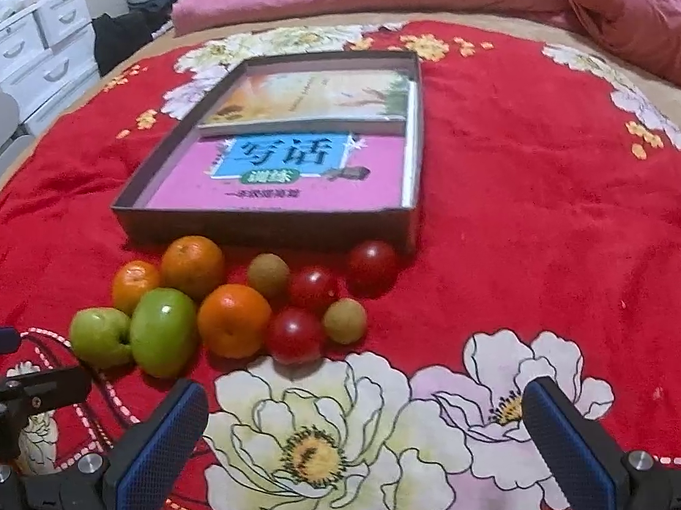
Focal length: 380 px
Question: Imagine sliding the red tomato at (x=294, y=337) to where the yellowish fruit at (x=345, y=320) is: how far left/right, up/down and forward/back does it go, by the camera's axes? I need it in centimeters.
Answer: Right by 2.6 centimetres / up by 0.8 centimetres / forward by 0.7 centimetres

Question: Would the robot find the yellowish fruit at (x=345, y=320) too wide for its fingers, which open to 5 centimetres?
Answer: Nope

Question: width of the red tomato at (x=294, y=337) less than 1 centimetre?
Answer: Nope

